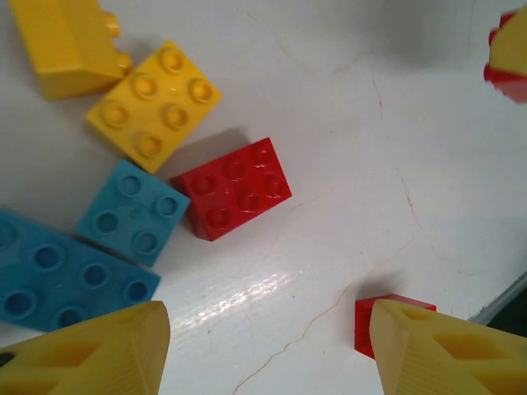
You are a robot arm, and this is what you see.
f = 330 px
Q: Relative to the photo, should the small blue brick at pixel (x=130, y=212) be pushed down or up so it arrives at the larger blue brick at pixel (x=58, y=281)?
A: down
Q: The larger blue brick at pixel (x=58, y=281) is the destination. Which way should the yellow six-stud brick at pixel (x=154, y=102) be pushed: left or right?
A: left
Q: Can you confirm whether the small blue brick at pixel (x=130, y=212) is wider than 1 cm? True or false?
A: True.
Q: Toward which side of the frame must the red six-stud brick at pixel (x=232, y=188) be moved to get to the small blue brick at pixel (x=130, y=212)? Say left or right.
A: left
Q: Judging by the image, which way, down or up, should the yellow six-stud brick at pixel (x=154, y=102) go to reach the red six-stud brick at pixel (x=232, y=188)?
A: down
